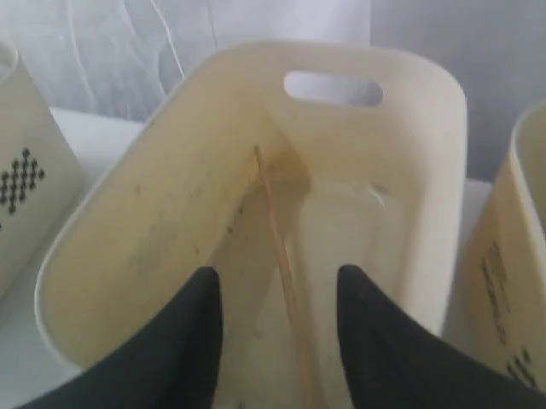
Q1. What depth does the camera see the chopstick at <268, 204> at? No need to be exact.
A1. 0.38 m

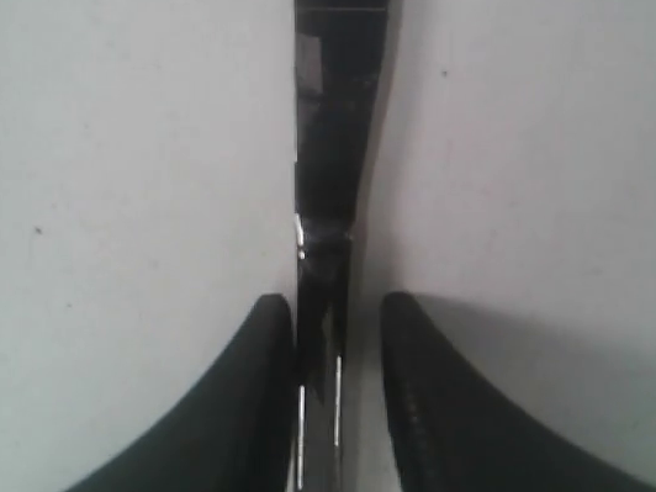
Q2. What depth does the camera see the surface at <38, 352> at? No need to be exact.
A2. 0.13 m

